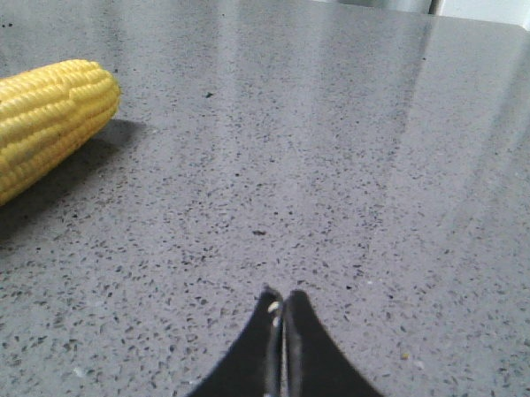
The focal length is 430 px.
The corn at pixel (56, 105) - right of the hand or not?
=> No
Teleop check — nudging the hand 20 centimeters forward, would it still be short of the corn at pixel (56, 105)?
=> No
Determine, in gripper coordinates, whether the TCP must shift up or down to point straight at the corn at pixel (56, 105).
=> Up
